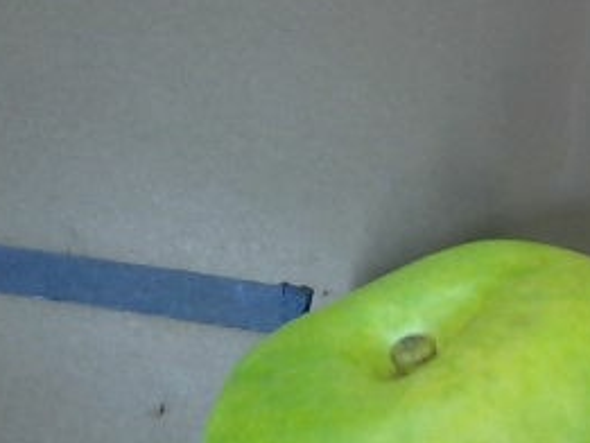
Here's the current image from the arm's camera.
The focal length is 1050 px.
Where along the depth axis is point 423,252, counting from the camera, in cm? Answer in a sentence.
The camera is separated from point 423,252 by 19.9 cm.

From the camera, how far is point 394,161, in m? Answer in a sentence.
The distance between the lens and point 394,161 is 0.198 m.

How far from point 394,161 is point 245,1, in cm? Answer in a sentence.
The 3D distance between point 245,1 and point 394,161 comes to 4.2 cm.

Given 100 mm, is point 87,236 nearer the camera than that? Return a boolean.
false

